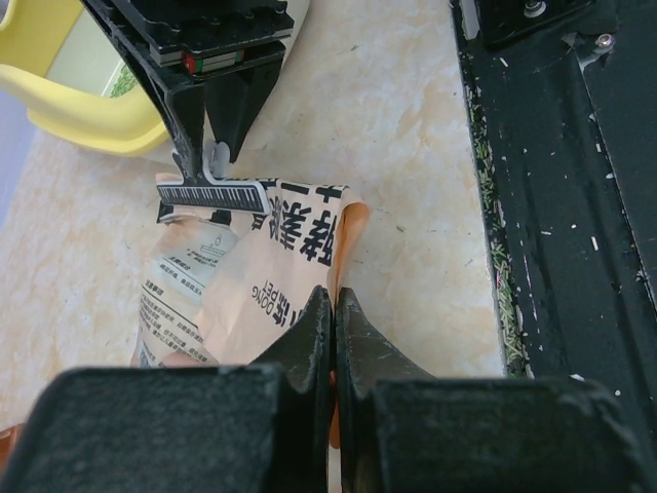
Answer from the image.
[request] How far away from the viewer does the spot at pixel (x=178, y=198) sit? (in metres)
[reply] 0.301 m
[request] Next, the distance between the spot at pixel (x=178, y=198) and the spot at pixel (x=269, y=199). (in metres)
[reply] 0.112 m
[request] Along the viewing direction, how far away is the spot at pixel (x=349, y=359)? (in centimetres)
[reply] 8.5 cm
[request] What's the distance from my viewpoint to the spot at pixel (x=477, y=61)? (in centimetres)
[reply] 28.4 cm
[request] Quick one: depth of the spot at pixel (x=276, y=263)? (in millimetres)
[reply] 205 mm
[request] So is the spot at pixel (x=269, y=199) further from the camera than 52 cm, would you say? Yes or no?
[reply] No
